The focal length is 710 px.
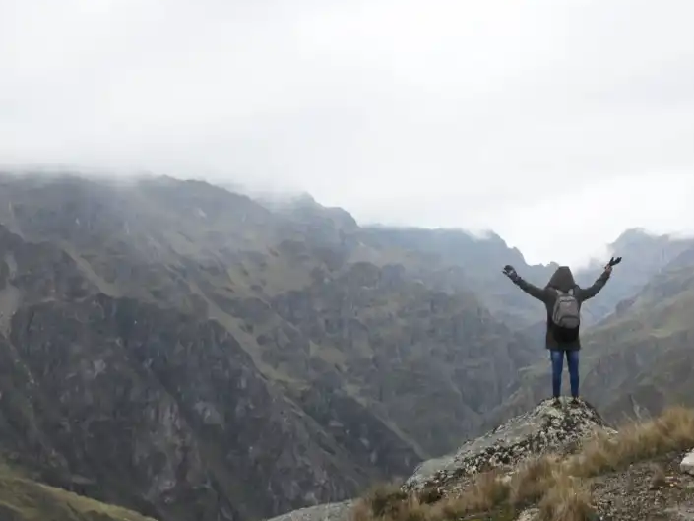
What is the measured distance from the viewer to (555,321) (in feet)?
52.3

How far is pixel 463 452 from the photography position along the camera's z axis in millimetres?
15330

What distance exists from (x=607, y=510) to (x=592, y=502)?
0.20 m

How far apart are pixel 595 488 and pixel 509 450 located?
15.8 ft

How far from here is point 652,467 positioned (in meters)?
9.83

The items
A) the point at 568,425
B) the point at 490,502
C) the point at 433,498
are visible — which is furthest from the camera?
the point at 568,425

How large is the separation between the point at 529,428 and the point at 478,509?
192 inches

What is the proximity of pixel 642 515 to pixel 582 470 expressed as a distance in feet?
7.65

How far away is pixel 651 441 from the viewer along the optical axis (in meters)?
10.7

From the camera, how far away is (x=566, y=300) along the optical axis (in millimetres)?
15804

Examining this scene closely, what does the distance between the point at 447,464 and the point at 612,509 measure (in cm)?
666

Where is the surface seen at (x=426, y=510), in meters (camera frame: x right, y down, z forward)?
(1.23, 3.86, 10.95)

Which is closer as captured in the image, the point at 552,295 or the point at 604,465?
the point at 604,465

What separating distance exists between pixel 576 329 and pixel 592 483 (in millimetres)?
6712

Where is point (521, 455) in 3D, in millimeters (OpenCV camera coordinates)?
(3355, 3763, 13784)

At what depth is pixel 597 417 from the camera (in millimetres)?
15565

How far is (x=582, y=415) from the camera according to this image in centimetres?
1529

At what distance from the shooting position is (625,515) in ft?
26.9

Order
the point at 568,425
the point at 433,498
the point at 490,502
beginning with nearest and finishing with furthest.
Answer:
the point at 490,502 < the point at 433,498 < the point at 568,425

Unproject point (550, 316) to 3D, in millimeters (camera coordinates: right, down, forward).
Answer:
(4547, 1258, 16039)

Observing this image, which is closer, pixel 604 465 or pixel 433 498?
pixel 604 465

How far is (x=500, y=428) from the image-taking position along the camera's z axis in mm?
16213

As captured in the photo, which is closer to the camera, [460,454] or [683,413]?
[683,413]
